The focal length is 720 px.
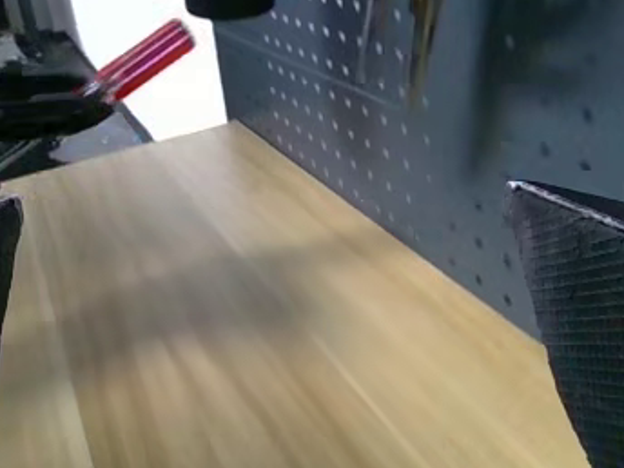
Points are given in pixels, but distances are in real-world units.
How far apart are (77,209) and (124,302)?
0.19 meters

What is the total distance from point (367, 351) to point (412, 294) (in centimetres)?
6.0

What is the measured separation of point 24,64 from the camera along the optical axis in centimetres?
39.9

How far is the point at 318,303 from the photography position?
1.566 ft

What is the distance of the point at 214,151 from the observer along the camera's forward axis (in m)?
0.74

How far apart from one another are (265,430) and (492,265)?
158 millimetres

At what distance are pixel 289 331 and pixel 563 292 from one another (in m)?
0.37

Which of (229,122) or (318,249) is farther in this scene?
(229,122)

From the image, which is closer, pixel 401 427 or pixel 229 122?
pixel 401 427

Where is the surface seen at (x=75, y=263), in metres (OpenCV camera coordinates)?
(-0.195, 0.025, 0.572)

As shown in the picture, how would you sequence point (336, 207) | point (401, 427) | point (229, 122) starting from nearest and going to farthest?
point (401, 427) < point (336, 207) < point (229, 122)

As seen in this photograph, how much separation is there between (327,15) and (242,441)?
0.959 feet

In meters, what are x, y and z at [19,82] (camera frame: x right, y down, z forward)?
(-0.169, -0.087, 0.390)

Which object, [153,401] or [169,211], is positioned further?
[169,211]

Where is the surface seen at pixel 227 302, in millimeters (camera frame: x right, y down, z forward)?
(-59, 46, 495)

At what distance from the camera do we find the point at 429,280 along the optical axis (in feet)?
1.58

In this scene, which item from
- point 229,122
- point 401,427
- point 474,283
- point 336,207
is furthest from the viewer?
point 229,122

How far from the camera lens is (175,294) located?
51.1 cm

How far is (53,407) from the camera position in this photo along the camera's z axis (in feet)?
1.39

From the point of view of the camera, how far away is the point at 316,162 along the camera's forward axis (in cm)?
61.8

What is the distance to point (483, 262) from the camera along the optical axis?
1.426 ft

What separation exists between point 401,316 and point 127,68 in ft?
0.73

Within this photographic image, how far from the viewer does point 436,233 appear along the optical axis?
1.556ft
